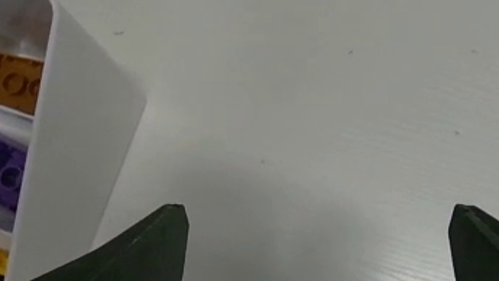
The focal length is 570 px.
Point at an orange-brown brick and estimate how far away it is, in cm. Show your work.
Location: (15, 77)
Endpoints: (6, 106), (22, 58)
Apparent span = √((22 - 6)² + (106 - 58)²) = 51 px
True span ≈ 3.0 cm
Distance from the camera = focal length · true span / apparent span = 570 · 3.0 / 51 = 33.5 cm
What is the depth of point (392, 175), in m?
0.35
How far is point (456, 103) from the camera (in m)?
0.36
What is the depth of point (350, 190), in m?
0.34
